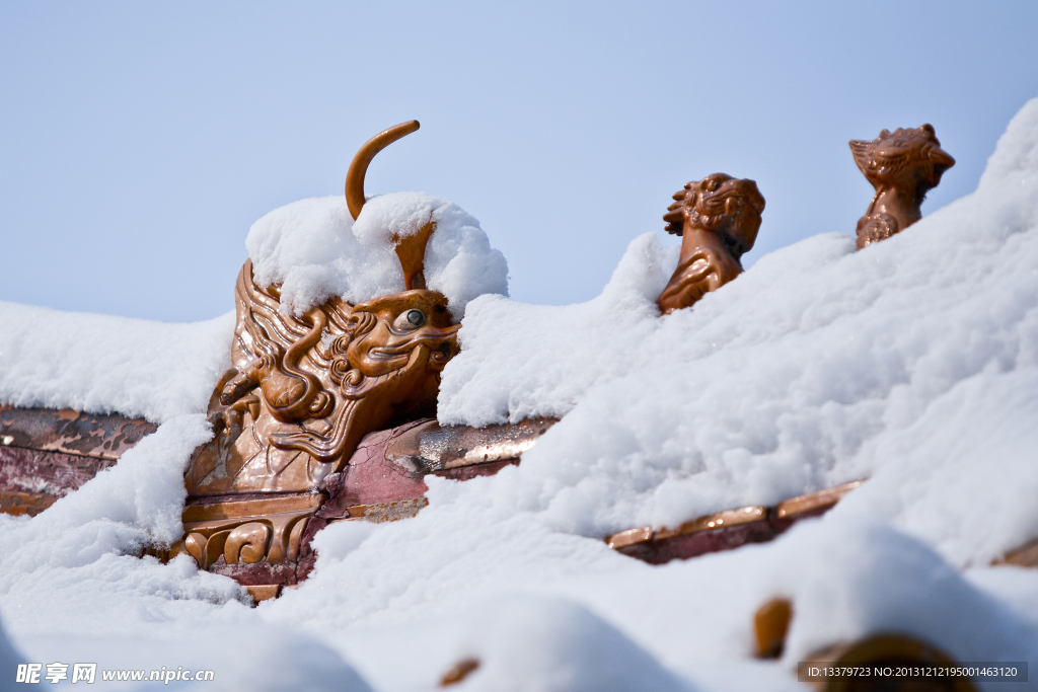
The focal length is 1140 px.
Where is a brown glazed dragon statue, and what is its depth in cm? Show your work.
Pixel: (309, 397)
Opposite edges: (201, 565), (416, 121)
Span in pixels = sqrt((416 - 201)^2 + (565 - 121)^2) = 493 px
True span: about 68.0 cm
Distance = focal length * true span / span in pixels = 1140 * 68.0 / 493 = 157.2 cm
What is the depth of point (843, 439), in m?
1.12
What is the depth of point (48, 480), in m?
1.66
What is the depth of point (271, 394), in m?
1.59
